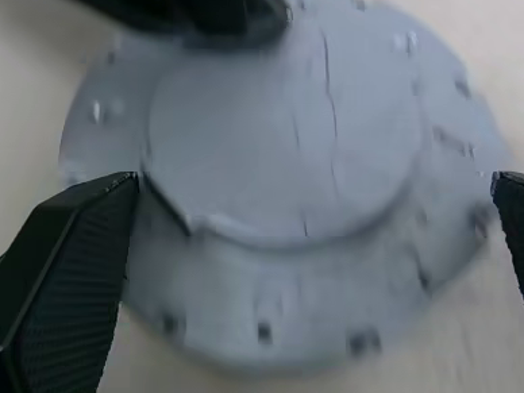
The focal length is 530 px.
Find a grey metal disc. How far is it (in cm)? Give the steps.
Location: (318, 168)
Edge pixels: (232, 53), (376, 349)
Apparent span = √((376 - 232)² + (349 - 53)²) = 329 px
Actual span ≈ 6.5 cm
Depth = focal length · actual span / apparent span = 530 · 6.5 / 329 = 10.5 cm
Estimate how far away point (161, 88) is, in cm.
11.2
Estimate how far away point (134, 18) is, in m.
0.111
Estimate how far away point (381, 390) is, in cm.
10.6
